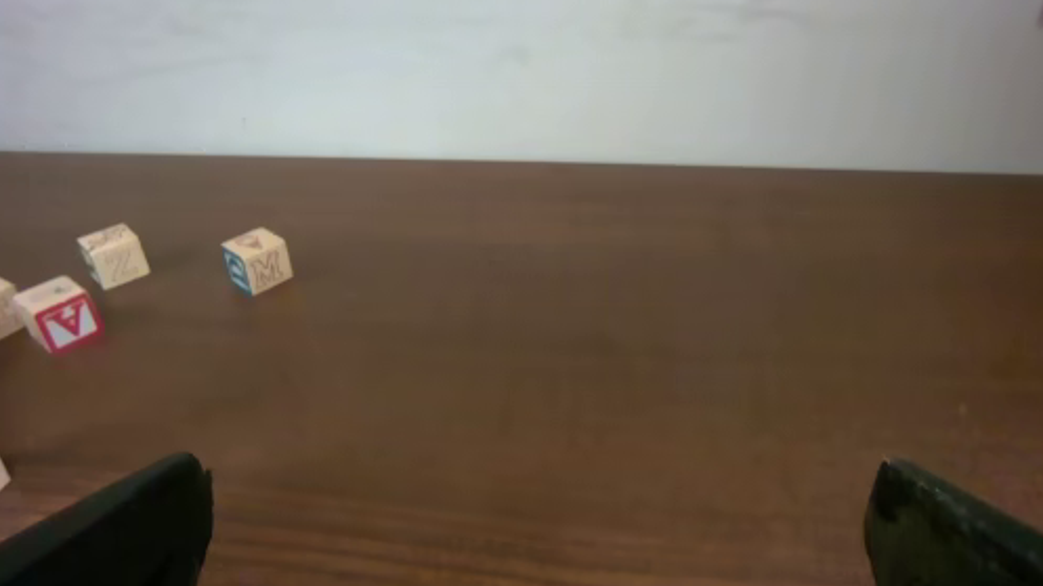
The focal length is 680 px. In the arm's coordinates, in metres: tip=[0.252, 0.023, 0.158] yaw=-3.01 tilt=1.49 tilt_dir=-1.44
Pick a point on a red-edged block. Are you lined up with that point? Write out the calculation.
Red-edged block: at (59, 309)
Where the gripper would land if it went straight down: below the picture
Error right in the picture ≈ -0.282 m
Error up in the picture ≈ 0.256 m
Picture right, in the arm's axes = (cos(yaw), sin(yaw)) = (cos(-3.01), sin(-3.01)) = (-0.991, -0.131)
Picture up, in the arm's axes = (-sin(yaw), cos(yaw)) = (0.131, -0.991)
Move = error right × picture right + error up × picture up = -0.282 × (-0.991, -0.131) + 0.256 × (0.131, -0.991) = (0.313, -0.217) m
New position = tip + move = (0.252, 0.023) + (0.313, -0.217) = (0.565, -0.194) m
Distance to move = √(0.313² + (-0.217)²) = 0.381 m
Lined up (within 0.02 m)? 0.381 ≥ 0.02, so no
